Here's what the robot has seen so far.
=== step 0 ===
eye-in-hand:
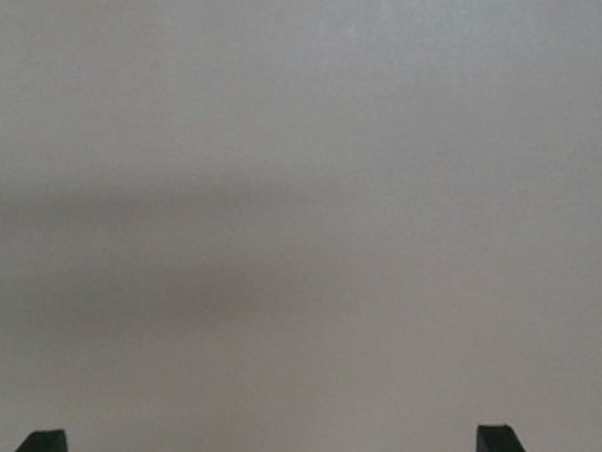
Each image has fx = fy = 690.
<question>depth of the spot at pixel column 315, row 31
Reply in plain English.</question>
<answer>59.9 centimeters or so.</answer>
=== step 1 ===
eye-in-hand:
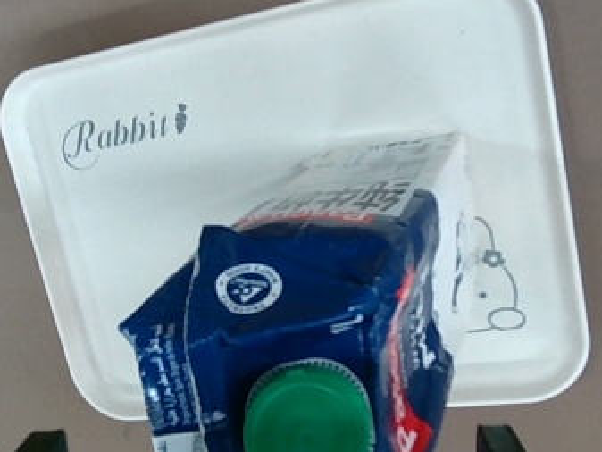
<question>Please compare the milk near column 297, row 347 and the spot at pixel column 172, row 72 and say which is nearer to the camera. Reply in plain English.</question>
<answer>The milk near column 297, row 347, by the look of it.</answer>
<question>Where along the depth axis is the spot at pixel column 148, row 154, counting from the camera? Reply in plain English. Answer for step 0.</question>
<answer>About 62.3 centimeters.</answer>
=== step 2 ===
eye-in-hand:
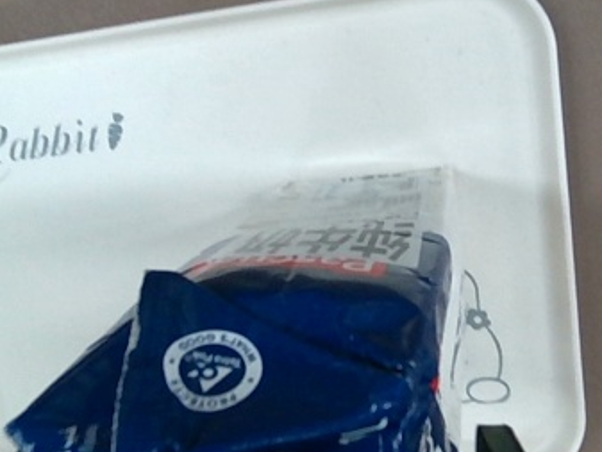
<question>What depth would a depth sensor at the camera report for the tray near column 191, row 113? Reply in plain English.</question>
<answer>Around 30.1 centimeters.</answer>
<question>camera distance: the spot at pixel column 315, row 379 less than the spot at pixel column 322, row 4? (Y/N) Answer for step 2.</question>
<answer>Y</answer>
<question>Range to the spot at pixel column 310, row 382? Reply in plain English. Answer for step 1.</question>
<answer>It's 16.2 centimeters away.</answer>
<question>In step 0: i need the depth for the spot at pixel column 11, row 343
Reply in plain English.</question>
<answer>66.1 centimeters from the camera.</answer>
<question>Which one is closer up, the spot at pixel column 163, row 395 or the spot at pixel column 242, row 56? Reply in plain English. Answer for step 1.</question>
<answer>The nearer one is the spot at pixel column 163, row 395.</answer>
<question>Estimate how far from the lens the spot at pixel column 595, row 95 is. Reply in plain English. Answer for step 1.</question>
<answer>31.2 centimeters or so.</answer>
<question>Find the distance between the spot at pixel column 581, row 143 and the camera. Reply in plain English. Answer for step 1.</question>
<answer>Close to 32.0 centimeters.</answer>
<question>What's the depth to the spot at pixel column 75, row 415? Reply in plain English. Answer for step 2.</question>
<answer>It's about 11.4 centimeters away.</answer>
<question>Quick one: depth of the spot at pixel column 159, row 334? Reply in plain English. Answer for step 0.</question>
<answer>It's 65.8 centimeters away.</answer>
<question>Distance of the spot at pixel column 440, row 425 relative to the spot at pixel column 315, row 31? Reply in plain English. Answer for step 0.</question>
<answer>I get 39.1 centimeters.</answer>
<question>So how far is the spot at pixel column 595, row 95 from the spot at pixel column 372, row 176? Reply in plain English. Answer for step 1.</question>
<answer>Straight line: 12.1 centimeters.</answer>
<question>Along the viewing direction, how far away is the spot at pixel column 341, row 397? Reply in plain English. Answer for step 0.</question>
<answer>The camera is 66.9 centimeters from the spot at pixel column 341, row 397.</answer>
